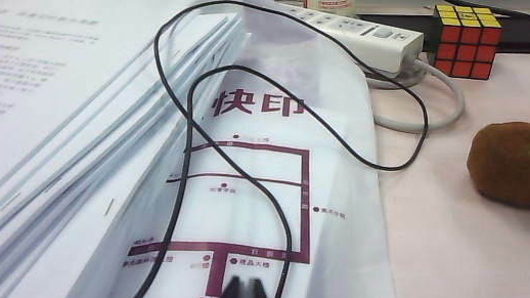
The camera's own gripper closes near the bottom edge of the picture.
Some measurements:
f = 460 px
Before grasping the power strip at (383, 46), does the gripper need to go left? No.
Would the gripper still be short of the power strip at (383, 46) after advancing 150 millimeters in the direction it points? Yes.
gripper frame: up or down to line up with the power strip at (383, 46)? Down.
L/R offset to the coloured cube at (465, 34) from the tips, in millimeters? 179 millimeters right.
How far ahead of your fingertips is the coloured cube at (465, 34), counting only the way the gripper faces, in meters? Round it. Approx. 0.37 meters.
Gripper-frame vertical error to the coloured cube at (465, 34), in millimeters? 88 millimeters down.
